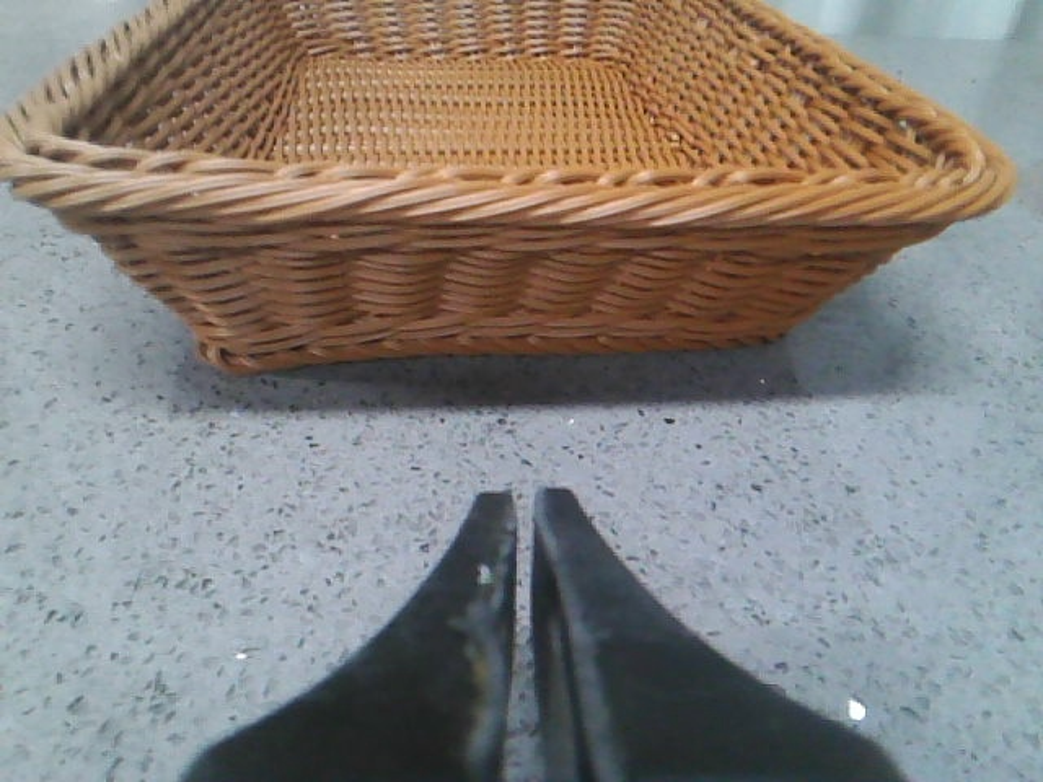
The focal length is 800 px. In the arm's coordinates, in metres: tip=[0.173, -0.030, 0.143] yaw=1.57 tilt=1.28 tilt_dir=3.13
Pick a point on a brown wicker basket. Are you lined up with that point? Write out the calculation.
Brown wicker basket: at (338, 180)
Where the gripper would land if lowered straight down: (497, 730)
Offset right in the picture: about -0.040 m
Offset up in the picture: about 0.081 m
Picture right, in the arm's axes = (cos(yaw), sin(yaw)) = (cos(1.57), sin(1.57)) = (0.001, 1.000)
Picture up, in the arm's axes = (-sin(yaw), cos(yaw)) = (-1.000, 0.001)
Move = offset right * picture right + offset up * picture up = -0.040 * (0.001, 1.000) + 0.081 * (-1.000, 0.001) = (-0.081, -0.040) m
Goal = tip + move = (0.173, -0.030) + (-0.081, -0.040) = (0.092, -0.070) m
Length of the move = sqrt((-0.081)^2 + (-0.040)^2) = 0.090 m
Lined up (within 0.02 m)? 0.090 >= 0.02, so no
